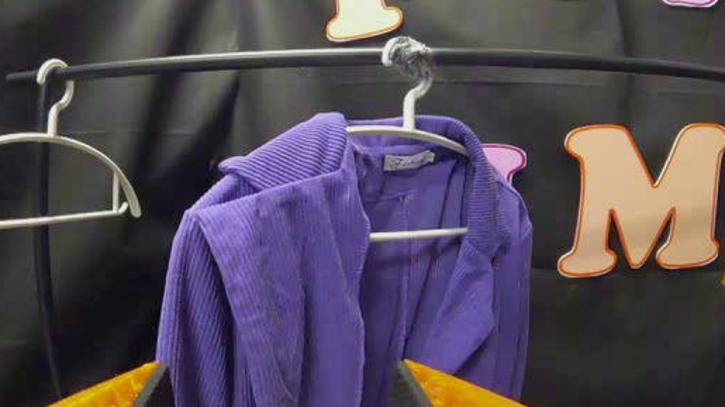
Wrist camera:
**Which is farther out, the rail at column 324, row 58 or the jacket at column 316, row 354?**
The rail

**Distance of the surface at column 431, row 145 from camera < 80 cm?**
Yes

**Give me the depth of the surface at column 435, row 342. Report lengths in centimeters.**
36.3 cm

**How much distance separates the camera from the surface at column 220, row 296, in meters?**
0.235 m

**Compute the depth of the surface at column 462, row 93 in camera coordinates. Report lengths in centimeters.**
73.4 cm

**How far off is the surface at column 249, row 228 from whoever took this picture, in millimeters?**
238 mm

